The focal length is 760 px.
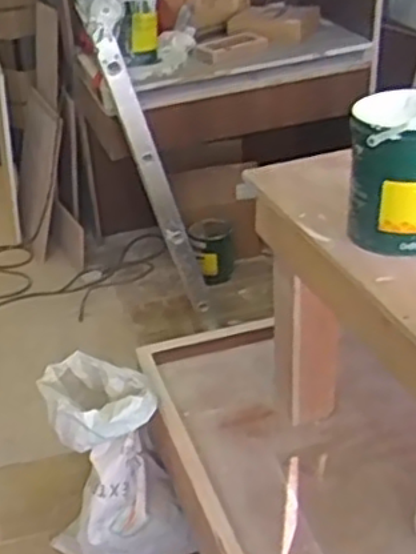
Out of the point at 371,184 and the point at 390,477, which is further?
the point at 390,477

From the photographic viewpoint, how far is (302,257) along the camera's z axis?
51.08 inches

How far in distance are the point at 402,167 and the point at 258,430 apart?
0.723 meters

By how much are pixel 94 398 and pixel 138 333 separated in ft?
2.563

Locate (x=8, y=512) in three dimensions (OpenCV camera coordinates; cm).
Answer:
(-53.3, 63.0, 193.5)

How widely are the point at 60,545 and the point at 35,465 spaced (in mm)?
268

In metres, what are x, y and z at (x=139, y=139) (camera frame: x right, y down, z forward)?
(-0.193, -0.375, 2.111)

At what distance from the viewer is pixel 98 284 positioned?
2.856 metres

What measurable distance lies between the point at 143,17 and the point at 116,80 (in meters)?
0.480

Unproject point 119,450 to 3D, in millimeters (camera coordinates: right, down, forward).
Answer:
(-191, 375, 1589)

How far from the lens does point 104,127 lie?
2.429 m

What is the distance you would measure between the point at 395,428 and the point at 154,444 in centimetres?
59.7

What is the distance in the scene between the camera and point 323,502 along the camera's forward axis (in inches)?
57.58

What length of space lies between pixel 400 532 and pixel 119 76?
1292 mm

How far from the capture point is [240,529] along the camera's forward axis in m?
1.366

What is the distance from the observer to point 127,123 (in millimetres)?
2086

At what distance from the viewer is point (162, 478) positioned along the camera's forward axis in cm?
177.0

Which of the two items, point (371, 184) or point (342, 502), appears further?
point (342, 502)

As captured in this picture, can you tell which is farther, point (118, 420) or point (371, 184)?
point (118, 420)

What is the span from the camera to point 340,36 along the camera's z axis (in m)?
2.543

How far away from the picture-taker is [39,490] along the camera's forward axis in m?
1.974
